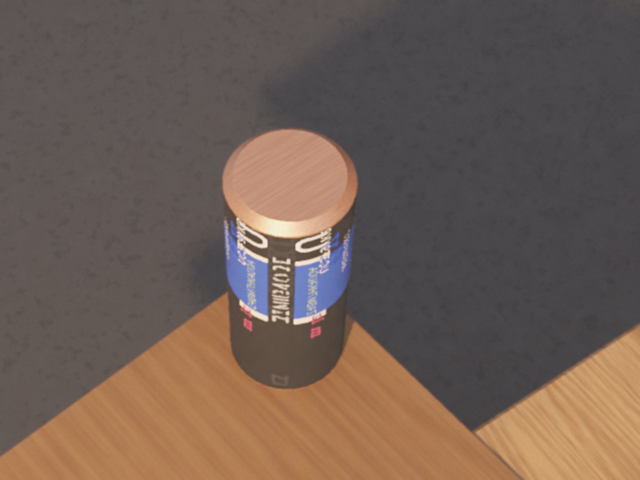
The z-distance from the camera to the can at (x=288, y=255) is 21.6 inches.
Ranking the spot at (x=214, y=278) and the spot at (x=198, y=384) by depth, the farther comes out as the spot at (x=214, y=278).
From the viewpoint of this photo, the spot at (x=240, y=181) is 21.5 inches away.
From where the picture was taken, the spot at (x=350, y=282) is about 60.5 inches away.
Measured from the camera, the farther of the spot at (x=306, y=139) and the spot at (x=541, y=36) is the spot at (x=541, y=36).
